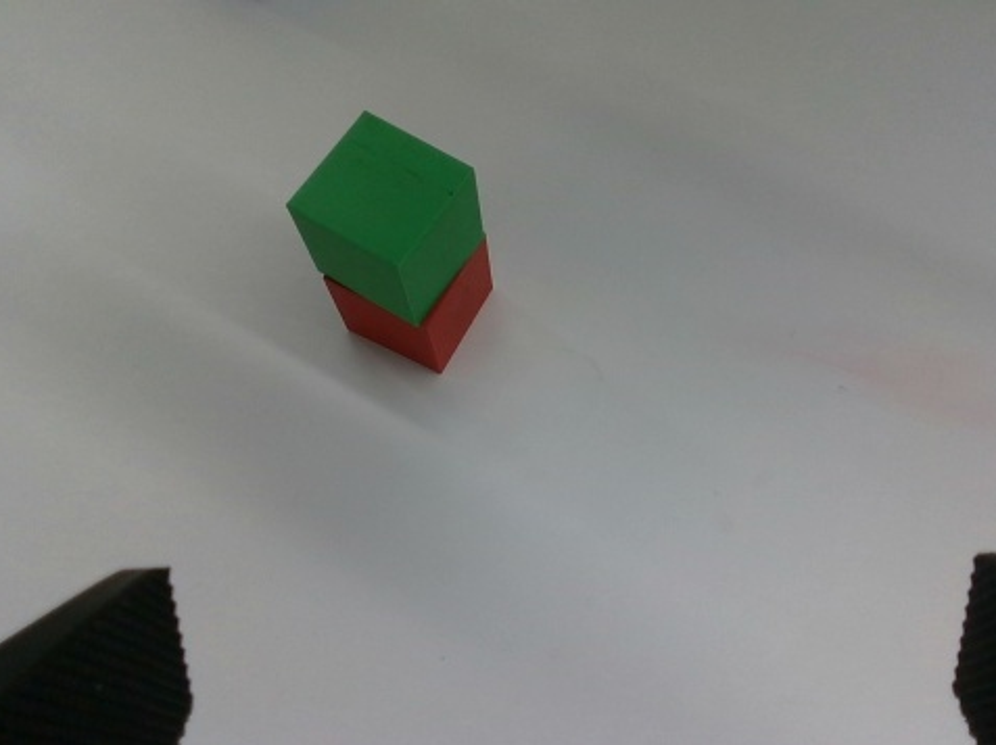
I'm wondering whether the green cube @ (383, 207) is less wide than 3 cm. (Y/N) N
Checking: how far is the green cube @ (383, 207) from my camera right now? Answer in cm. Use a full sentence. In camera coordinates, the green cube @ (383, 207) has a depth of 33.7 cm.
